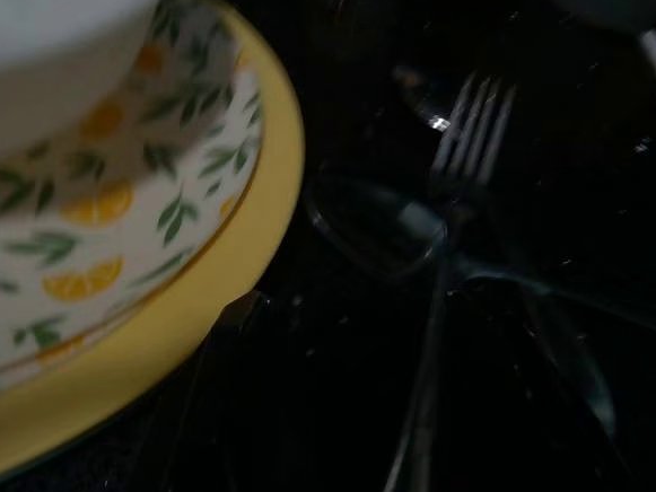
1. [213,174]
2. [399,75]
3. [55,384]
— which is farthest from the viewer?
[399,75]

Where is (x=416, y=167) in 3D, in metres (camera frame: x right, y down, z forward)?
(0.036, -0.032, 0.187)

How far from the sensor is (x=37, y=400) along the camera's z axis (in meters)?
0.103

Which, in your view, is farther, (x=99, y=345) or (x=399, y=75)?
(x=399, y=75)

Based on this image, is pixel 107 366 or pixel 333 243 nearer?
pixel 107 366

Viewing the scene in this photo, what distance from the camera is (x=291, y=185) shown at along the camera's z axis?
0.143 m

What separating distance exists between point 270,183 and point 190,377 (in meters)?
0.083

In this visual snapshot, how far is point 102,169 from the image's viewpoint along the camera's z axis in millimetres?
132

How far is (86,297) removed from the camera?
0.374 feet

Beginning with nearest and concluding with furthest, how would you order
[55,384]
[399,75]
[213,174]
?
[55,384] → [213,174] → [399,75]

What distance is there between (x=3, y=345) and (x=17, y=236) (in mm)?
28

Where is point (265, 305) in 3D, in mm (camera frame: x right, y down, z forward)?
(-12, 12, 89)

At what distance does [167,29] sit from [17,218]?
93mm

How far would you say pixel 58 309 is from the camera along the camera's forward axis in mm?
111

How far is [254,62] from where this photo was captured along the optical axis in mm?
166

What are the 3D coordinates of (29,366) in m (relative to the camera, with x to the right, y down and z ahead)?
(-0.070, 0.028, 0.107)

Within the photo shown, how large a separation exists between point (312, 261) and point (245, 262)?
0.025 meters

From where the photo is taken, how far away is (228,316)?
0.088 m

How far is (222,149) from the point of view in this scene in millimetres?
145

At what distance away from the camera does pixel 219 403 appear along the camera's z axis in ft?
0.213

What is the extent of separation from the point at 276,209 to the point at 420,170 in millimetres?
74
